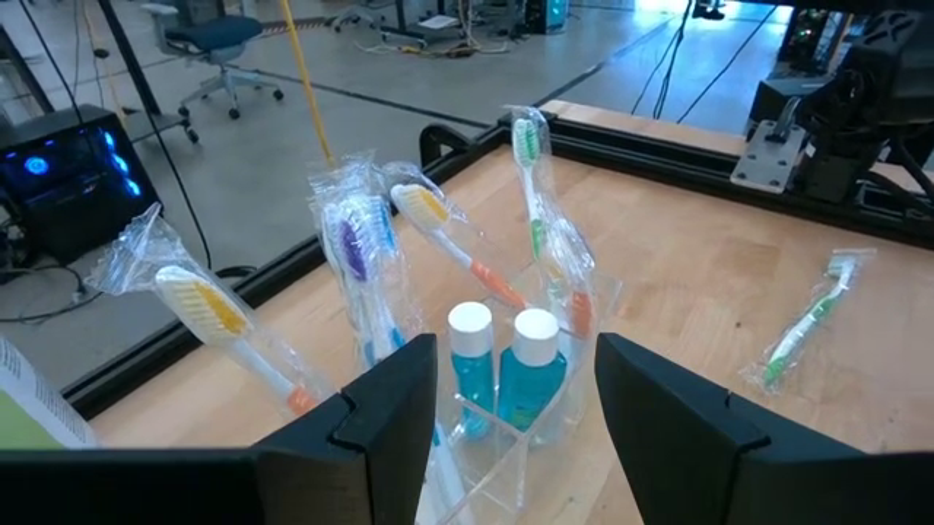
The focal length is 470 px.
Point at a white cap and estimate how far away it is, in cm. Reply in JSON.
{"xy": [472, 315], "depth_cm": 24.1}
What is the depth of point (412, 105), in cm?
308.6
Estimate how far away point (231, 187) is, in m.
2.346
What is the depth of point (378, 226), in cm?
20.3
